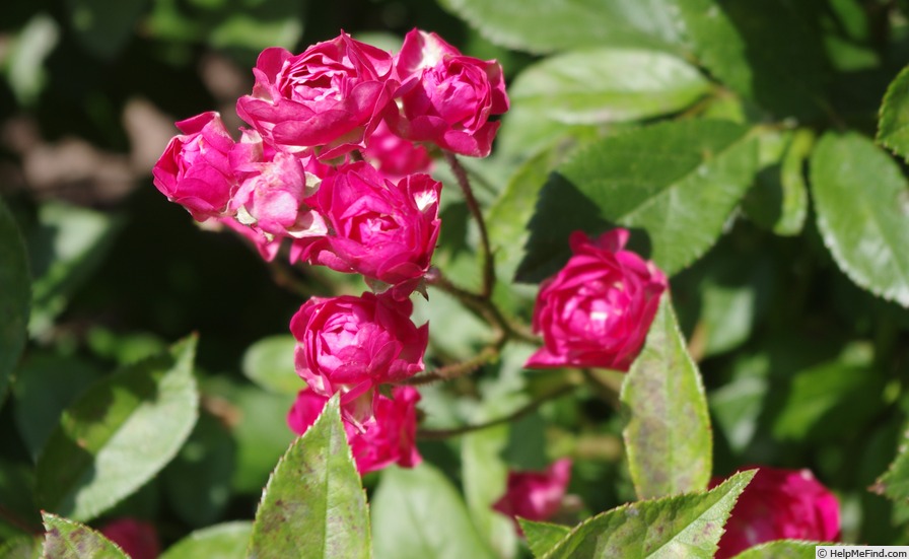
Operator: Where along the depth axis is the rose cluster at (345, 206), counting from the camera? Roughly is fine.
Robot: 29 cm
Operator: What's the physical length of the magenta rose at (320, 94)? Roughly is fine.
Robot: 3 cm
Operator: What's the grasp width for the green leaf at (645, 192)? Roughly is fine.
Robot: 4 cm
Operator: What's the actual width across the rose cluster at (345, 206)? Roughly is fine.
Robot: 9 cm
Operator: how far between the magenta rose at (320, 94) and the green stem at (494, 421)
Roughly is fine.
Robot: 12 cm
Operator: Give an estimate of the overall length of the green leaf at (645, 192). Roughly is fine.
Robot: 6 cm
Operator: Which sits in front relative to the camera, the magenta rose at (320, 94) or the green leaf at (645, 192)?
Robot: the magenta rose
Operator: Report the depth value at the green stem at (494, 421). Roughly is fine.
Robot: 38 cm
